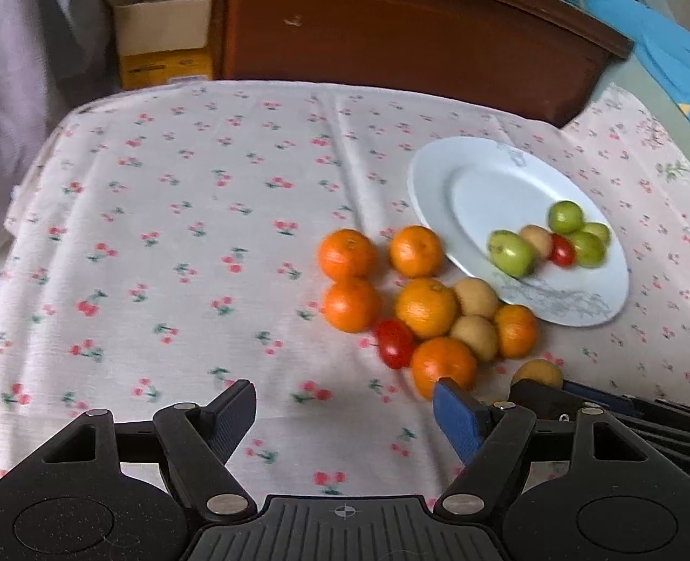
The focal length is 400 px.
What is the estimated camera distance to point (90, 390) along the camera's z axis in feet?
0.523

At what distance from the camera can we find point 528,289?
0.245 meters

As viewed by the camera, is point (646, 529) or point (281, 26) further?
point (281, 26)

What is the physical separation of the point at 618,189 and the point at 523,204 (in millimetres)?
186

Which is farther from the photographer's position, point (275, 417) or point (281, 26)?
point (281, 26)

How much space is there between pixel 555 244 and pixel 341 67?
265 mm

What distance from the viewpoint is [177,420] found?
0.292 ft

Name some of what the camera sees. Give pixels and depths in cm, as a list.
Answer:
- cherry-print cloth [184, 241]: 22.8 cm
- red tomato [395, 343]: 19.8 cm
- brown wooden cabinet [400, 25]: 33.3 cm
- white plate [432, 176]: 29.8 cm
- cardboard box [163, 35]: 39.4 cm

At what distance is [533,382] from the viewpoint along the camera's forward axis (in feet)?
0.578

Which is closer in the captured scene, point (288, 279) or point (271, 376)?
point (271, 376)

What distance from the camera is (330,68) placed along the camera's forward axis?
36.5 centimetres

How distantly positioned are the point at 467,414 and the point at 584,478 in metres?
0.047

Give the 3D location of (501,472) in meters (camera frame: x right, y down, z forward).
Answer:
(0.031, 0.037, 0.068)

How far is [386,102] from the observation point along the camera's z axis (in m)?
0.379

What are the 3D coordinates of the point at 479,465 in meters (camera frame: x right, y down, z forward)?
(0.027, 0.037, 0.071)

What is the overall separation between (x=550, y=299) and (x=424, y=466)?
143 millimetres

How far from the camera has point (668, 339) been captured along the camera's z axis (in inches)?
10.16

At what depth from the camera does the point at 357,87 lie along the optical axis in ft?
1.248
